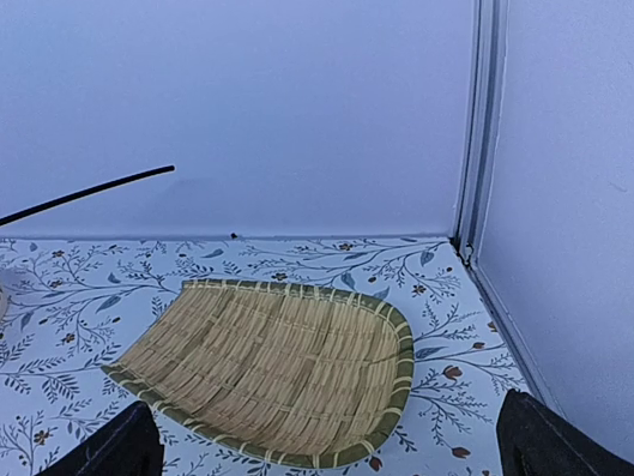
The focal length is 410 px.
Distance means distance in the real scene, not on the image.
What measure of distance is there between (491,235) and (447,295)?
12.6 cm

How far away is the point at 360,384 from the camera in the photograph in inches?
10.87

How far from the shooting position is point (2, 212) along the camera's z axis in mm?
500

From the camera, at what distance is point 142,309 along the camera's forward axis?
370mm

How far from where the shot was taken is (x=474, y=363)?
30.1 centimetres

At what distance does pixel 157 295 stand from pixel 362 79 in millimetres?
319

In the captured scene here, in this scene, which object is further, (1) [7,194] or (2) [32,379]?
(1) [7,194]

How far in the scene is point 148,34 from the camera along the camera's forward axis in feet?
1.324

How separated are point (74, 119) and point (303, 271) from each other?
34.8 cm

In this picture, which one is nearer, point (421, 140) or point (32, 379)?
point (32, 379)

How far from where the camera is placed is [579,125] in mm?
270

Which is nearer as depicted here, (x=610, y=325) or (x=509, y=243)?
(x=610, y=325)

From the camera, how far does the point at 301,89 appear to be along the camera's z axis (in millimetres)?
437

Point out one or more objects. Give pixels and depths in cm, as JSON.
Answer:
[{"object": "yellow woven tray", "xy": [276, 369], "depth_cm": 29.7}]

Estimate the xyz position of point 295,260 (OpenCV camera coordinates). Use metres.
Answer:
(-0.024, 0.025, 0.448)

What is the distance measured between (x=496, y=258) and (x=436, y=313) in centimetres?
13.6

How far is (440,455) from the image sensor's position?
23.3 cm

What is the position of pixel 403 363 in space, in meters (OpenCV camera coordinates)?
(0.058, 0.086, 0.265)
